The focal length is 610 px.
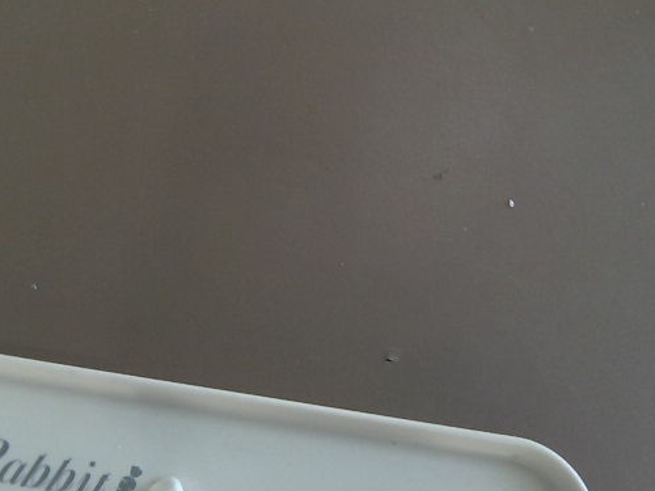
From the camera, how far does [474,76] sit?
0.324 m

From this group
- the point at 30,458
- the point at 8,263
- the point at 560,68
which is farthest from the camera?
the point at 560,68

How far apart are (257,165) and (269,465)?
145 millimetres

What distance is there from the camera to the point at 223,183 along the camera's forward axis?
305 mm

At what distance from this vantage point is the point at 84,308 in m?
0.284

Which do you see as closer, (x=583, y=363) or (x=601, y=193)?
(x=583, y=363)

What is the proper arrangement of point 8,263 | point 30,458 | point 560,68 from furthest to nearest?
point 560,68
point 8,263
point 30,458

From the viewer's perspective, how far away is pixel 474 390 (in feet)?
0.894

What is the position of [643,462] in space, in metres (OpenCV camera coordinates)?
(0.137, 0.094, 0.263)

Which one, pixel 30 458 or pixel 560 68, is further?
pixel 560 68

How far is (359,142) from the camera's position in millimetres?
312

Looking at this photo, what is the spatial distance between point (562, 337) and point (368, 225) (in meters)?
0.103

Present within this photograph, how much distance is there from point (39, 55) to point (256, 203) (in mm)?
149

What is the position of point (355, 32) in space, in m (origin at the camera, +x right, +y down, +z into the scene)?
(0.015, -0.115, 0.333)

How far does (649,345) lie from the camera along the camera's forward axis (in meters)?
0.279

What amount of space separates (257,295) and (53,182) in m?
0.121

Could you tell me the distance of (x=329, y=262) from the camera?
292 mm

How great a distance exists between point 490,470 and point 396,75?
0.200 m

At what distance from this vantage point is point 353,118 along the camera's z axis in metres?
0.316

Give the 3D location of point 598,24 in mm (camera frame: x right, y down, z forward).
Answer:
(145, -119, 334)

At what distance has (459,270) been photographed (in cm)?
29.0

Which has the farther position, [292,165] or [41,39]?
[41,39]

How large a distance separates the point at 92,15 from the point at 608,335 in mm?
315
